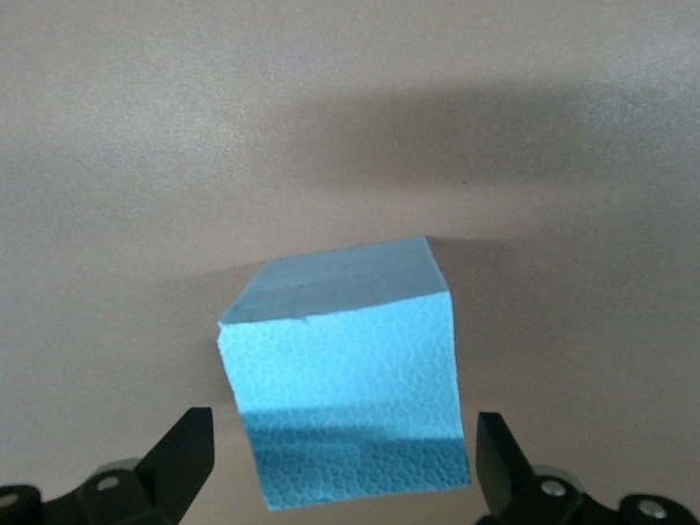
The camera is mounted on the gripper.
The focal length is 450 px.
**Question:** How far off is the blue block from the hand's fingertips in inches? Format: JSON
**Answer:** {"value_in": 2.6}

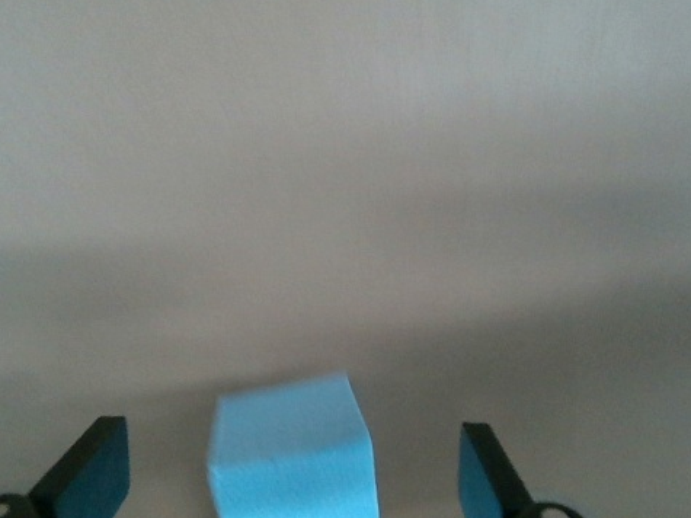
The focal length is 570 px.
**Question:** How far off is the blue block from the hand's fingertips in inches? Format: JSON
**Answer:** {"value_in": 1.1}

